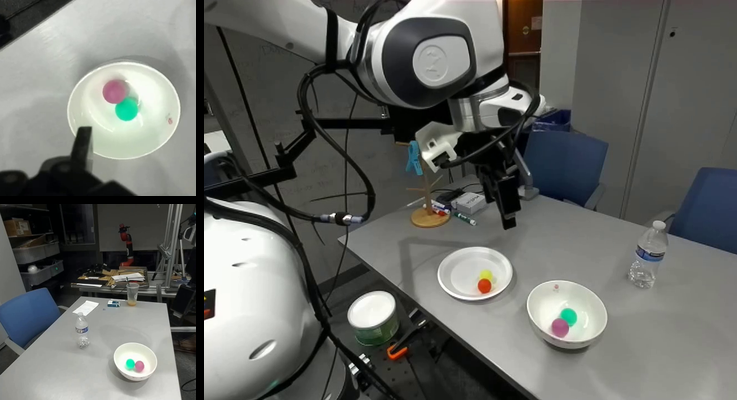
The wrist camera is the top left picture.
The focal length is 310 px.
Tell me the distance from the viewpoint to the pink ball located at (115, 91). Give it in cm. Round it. 51 centimetres
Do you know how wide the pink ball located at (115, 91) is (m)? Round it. 0.04 metres
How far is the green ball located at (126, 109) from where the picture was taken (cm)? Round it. 52 centimetres
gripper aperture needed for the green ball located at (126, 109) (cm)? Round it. 4 centimetres
